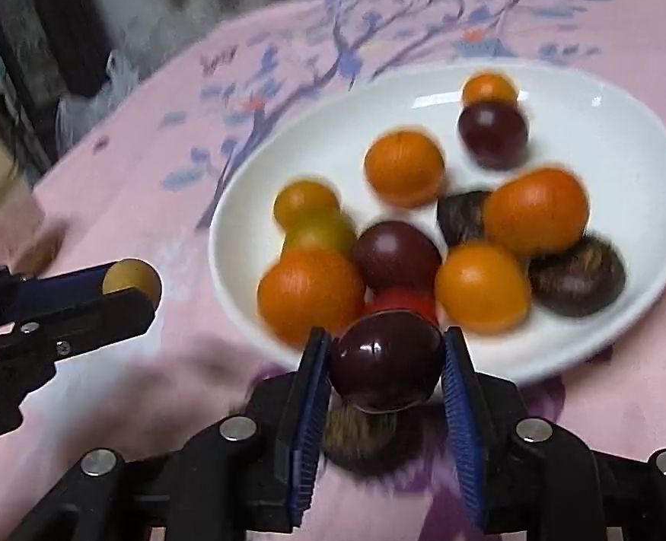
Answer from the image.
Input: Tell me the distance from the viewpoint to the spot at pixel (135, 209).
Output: 37.7 cm
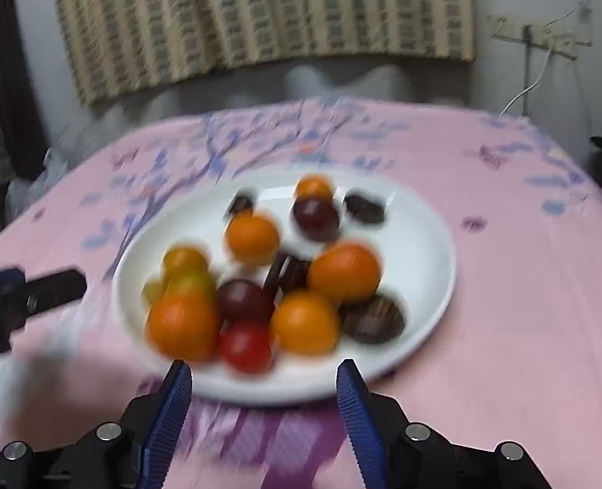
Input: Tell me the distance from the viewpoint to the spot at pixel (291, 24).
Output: 89.5 cm
